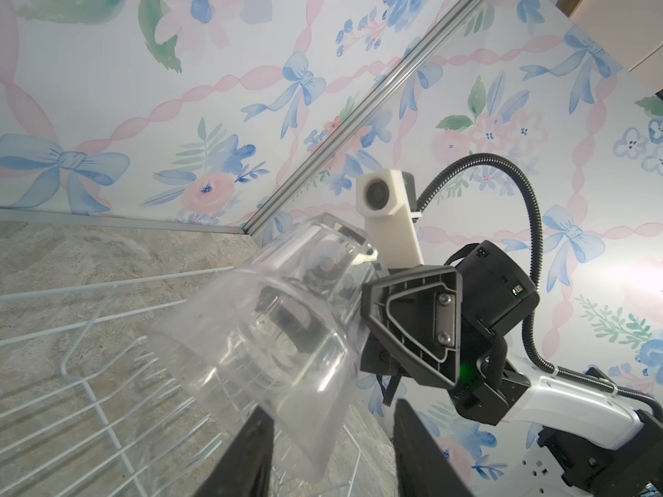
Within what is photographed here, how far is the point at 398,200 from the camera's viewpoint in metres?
0.203

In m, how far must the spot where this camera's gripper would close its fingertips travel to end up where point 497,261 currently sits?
0.197

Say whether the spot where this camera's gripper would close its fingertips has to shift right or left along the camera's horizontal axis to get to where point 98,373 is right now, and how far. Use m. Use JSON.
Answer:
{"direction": "left", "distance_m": 0.242}

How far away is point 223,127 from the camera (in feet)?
1.710

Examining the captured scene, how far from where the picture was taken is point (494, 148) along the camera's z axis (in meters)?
0.704

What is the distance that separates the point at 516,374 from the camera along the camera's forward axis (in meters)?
0.281

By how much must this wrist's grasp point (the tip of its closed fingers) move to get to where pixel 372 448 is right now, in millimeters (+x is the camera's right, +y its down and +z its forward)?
(96, 388, 551)

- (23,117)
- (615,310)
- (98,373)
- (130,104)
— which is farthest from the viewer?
(615,310)

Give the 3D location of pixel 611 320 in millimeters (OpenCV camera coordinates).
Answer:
(647, 155, 633)

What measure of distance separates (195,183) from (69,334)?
344 mm

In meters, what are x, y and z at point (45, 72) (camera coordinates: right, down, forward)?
(-0.299, -0.173, 0.298)

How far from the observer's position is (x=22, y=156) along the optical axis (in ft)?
1.112

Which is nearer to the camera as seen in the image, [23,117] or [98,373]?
[98,373]

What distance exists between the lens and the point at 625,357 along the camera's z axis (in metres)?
0.628

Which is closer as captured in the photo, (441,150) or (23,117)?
(23,117)

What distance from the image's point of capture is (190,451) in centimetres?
33.8

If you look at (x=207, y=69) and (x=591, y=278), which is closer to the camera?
(x=207, y=69)

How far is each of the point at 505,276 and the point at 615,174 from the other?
66.1 centimetres

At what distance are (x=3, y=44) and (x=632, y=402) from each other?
29.76 inches

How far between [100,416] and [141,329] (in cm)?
13.4

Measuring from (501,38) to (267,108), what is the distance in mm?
609

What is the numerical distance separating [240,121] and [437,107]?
1.692 feet

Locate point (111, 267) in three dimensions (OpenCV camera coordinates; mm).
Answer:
(-325, 26, 413)

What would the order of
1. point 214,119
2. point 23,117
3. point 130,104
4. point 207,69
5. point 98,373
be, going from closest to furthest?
1. point 98,373
2. point 23,117
3. point 130,104
4. point 207,69
5. point 214,119

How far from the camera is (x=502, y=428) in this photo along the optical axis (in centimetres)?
70.8

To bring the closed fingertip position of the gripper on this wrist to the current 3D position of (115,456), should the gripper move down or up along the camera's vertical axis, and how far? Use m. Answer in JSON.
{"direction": "down", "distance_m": 0.140}

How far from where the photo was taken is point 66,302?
335 millimetres
